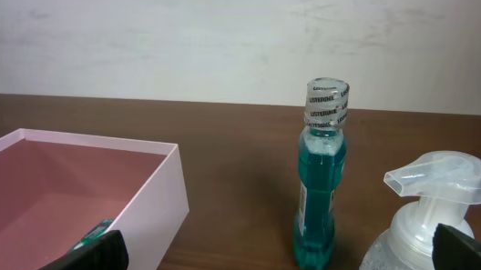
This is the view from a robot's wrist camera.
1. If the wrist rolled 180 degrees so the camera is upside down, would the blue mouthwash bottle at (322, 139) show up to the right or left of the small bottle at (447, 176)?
right
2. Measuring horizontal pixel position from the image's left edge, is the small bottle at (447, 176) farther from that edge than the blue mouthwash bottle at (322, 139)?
yes
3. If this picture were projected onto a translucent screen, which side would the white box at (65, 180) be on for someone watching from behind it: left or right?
right
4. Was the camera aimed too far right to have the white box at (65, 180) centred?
yes
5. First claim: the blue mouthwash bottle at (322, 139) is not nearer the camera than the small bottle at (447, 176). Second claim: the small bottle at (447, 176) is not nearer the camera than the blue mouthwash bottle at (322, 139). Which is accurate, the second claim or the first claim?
the first claim
